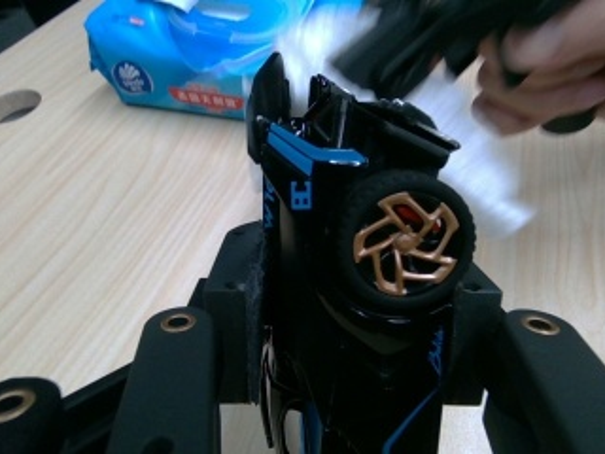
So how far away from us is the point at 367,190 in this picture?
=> 7.2 cm.
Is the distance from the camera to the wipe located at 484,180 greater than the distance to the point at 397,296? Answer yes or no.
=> Yes.
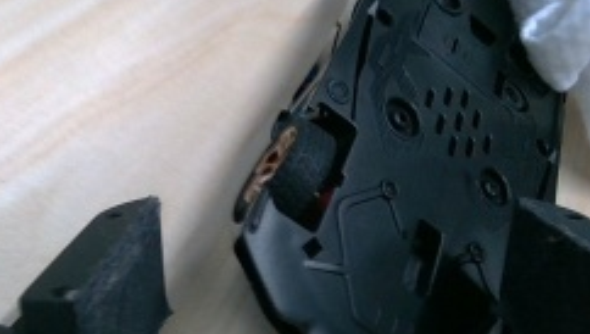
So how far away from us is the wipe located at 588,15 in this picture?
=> 13.0 cm.
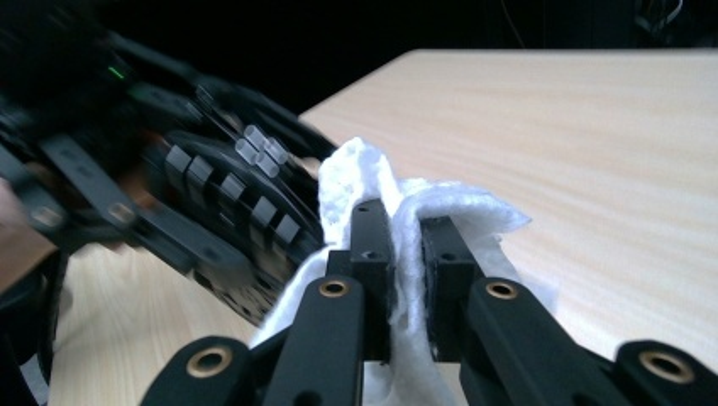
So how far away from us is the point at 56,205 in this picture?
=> 12.3 cm.
